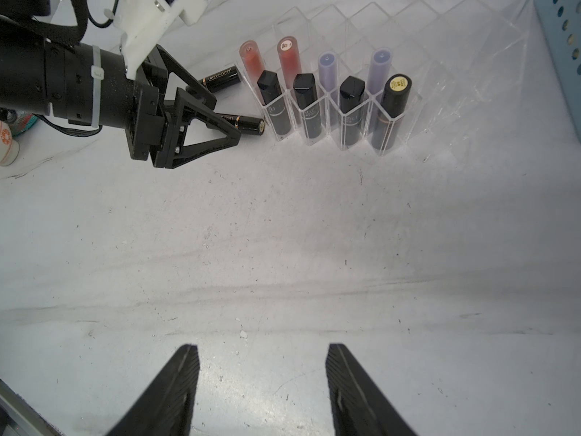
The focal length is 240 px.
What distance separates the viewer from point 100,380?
0.894 ft

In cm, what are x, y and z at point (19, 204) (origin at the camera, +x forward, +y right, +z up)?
(37.2, -47.8, 2.3)

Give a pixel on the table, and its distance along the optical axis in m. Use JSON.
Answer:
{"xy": [263, 226], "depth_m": 0.283}

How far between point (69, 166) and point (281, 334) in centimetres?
42.6

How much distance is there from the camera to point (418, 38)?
0.304 meters

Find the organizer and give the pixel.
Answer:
[451, 76]

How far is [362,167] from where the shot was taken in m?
0.280

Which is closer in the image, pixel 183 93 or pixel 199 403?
pixel 183 93

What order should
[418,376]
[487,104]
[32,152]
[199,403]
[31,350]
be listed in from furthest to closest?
[32,152], [31,350], [487,104], [199,403], [418,376]

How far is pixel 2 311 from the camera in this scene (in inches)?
12.74

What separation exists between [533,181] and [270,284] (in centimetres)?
25.9

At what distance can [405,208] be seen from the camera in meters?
0.261

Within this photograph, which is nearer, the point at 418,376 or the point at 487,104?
the point at 418,376

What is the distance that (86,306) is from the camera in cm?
30.0

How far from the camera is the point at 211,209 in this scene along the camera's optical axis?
0.985 feet

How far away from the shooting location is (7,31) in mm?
132

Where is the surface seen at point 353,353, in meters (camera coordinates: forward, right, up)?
(0.237, 0.057, -0.118)

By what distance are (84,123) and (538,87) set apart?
415mm

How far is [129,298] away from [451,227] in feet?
1.218
